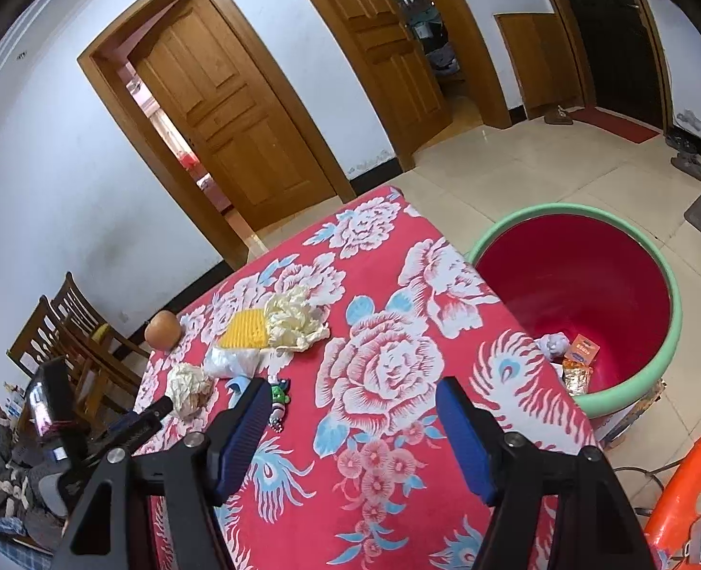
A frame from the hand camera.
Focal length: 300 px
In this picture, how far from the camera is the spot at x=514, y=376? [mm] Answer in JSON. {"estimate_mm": 170}
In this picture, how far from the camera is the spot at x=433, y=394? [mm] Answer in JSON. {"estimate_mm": 192}
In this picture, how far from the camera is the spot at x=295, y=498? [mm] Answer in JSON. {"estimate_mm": 175}
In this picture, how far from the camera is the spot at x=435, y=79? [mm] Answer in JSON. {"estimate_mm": 1984}
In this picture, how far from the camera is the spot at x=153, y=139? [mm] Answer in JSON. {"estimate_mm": 1378}
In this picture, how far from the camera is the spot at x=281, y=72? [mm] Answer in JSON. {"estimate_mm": 1317}
